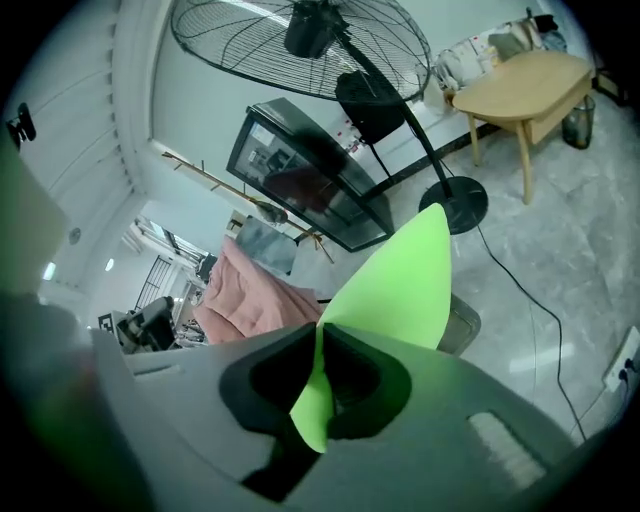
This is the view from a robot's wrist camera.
The image puts the point at (211, 222) at a depth of 2059 mm.
Relative to the green fabric @ (400, 291), the point at (312, 163) is further back by 519 mm.
Comparing how far the point at (304, 118) and the point at (346, 242) are from the camera, the nearer is the point at (304, 118).
The point at (359, 225) sits 923 mm from the camera.
The green fabric @ (400, 291) and the point at (359, 225) are 853 mm apart.
Between the point at (279, 288) and the point at (320, 285), the one that comes first in depth is the point at (279, 288).
In the real scene, the point at (304, 118) and the point at (211, 222) are separated by 2136 mm, point to point.
